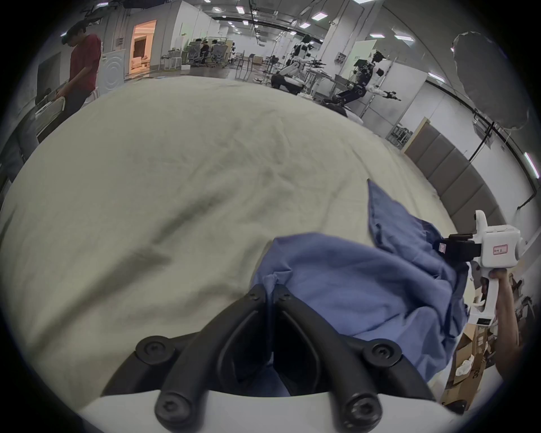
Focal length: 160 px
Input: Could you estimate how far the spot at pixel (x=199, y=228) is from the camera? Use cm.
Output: 12.5 cm
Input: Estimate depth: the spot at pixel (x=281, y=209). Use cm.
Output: 16.7 cm
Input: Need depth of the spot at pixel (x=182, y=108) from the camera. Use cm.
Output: 26.2 cm
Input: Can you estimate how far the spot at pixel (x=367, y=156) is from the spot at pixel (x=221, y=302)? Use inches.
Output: 20.1 in
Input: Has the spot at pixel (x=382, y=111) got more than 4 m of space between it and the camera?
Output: no
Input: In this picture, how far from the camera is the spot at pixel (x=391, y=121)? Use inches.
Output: 73.9 in
